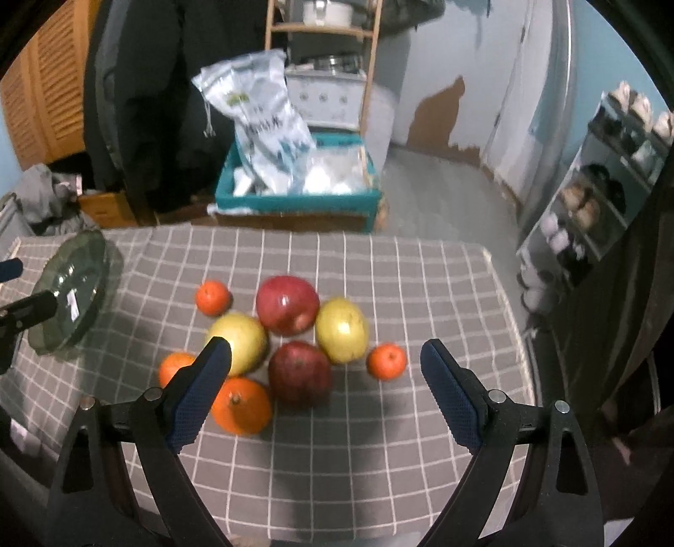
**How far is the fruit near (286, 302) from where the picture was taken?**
10.9 in.

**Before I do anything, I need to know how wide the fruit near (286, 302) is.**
2.8 in.

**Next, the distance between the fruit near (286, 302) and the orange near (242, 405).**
4.6 in.

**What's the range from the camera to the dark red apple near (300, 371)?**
9.5 in.

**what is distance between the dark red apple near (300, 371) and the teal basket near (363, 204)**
15.5 in.

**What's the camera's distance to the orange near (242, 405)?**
8.4 in.

